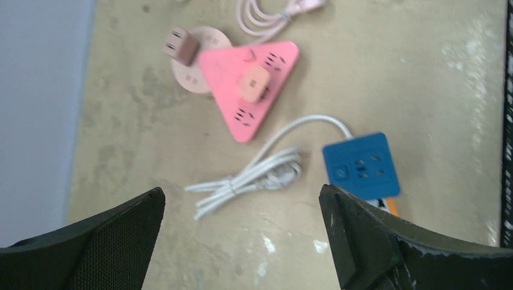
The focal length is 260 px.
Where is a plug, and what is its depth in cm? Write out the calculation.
Location: (182, 43)
Edge pixels: (174, 59), (190, 33)
Size in the image = √((190 − 174)² + (59 − 33)²) = 31 px
Real size ≈ 4.2 cm
Depth = focal length × real size ÷ size in the image = 260 × 4.2 ÷ 31 = 35.2 cm
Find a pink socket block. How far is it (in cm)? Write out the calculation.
Location: (227, 63)
Edge pixels: (247, 46), (257, 129)
Size in the image = √((257 − 247)² + (129 − 46)²) = 84 px
Real size ≈ 11.0 cm
Depth = focal length × real size ÷ size in the image = 260 × 11.0 ÷ 84 = 34.0 cm
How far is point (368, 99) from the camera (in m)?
0.326
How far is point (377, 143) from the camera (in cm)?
23.3
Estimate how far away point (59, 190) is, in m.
0.551
